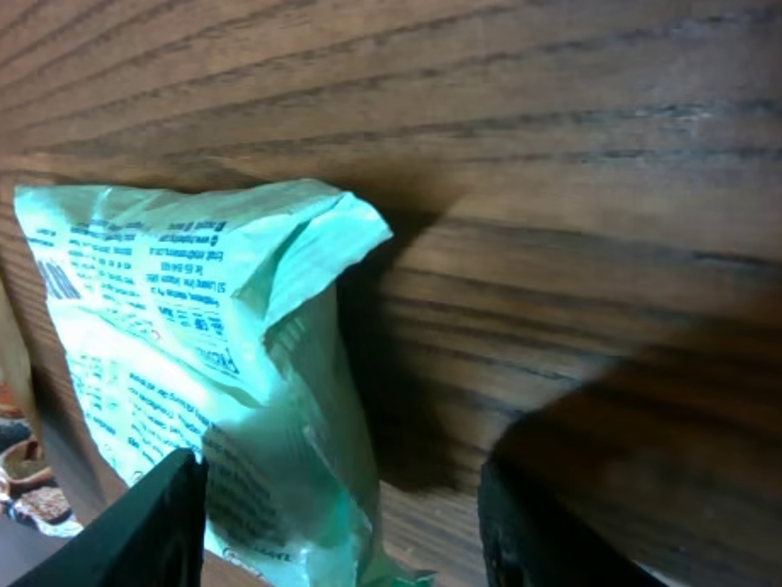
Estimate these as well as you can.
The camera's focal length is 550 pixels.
lateral move to align with the green packet at (187,278): 1 in left
the green packet at (187,278) camera distance: 3 in
